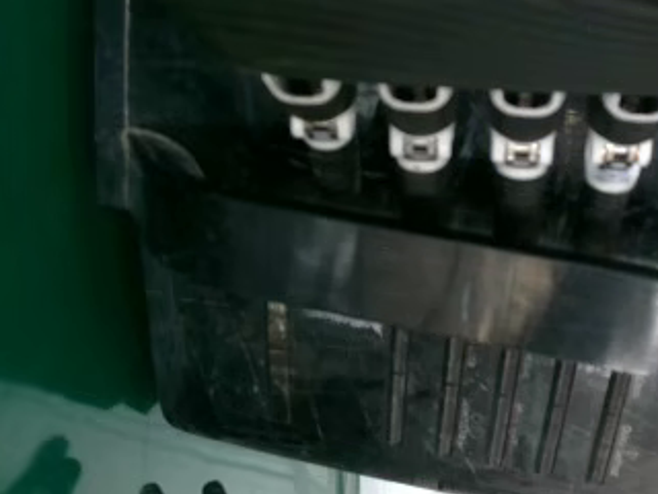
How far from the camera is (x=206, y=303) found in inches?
10.66

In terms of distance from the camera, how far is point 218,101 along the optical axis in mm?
226

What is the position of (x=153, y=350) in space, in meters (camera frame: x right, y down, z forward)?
(-0.064, 0.037, 0.289)

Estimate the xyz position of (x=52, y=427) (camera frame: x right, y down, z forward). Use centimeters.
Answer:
(-9.4, 6.0, 26.1)

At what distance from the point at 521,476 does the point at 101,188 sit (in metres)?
0.169

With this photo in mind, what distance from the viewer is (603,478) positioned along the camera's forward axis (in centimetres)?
25.6

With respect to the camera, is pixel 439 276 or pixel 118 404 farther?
pixel 118 404

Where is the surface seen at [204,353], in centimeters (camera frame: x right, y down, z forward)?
(-4.4, 3.7, 28.1)

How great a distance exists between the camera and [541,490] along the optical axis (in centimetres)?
26.7

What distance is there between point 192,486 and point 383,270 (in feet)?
0.697

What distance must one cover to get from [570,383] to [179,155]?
0.138 meters

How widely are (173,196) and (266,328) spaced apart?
0.068 m

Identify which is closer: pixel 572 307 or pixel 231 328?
pixel 572 307

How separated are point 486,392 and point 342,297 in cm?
7.3

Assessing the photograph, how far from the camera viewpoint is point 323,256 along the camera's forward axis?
20.5cm

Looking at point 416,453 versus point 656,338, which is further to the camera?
point 416,453

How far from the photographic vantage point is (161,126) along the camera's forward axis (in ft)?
0.764

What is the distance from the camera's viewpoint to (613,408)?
0.242m

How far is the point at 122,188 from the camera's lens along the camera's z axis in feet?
0.797

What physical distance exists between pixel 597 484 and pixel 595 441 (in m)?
0.020

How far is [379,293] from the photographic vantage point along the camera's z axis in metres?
0.205
